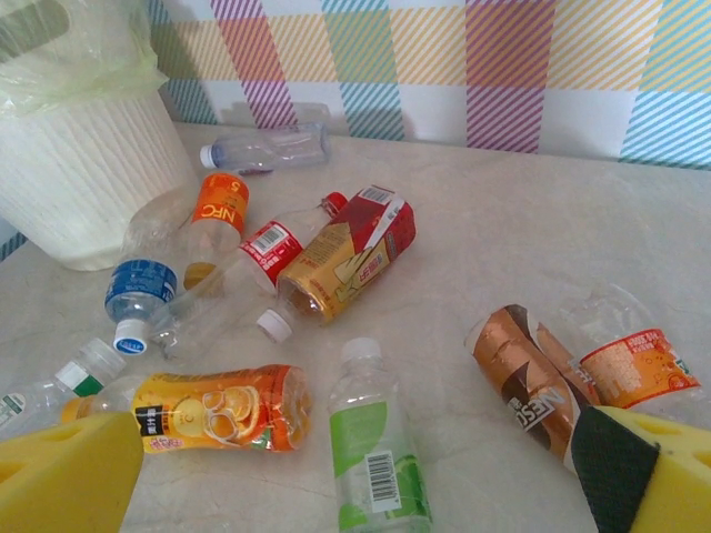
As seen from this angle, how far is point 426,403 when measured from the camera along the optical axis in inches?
13.71

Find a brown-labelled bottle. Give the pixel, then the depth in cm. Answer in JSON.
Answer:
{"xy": [523, 373], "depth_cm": 28.7}

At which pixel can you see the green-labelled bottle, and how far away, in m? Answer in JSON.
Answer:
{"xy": [372, 456], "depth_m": 0.272}

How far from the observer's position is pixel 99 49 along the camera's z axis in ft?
1.32

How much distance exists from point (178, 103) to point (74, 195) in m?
0.37

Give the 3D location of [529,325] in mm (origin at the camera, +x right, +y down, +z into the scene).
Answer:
(126, 41, 306)

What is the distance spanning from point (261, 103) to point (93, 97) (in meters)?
0.29

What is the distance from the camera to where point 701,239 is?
396 millimetres

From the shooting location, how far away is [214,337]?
1.382 feet

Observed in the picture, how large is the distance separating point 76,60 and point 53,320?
292 millimetres

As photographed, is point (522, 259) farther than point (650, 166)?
No

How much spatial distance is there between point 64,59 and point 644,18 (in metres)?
0.52

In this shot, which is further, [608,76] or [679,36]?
[608,76]

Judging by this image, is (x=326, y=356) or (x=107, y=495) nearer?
(x=107, y=495)

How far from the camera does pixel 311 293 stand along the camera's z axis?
0.38 m

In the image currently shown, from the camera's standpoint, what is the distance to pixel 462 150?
0.56 meters

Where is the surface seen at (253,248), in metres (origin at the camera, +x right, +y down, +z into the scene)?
(-0.093, -0.019, 0.422)

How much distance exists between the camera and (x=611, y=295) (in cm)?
30.7

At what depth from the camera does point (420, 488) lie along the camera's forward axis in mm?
264
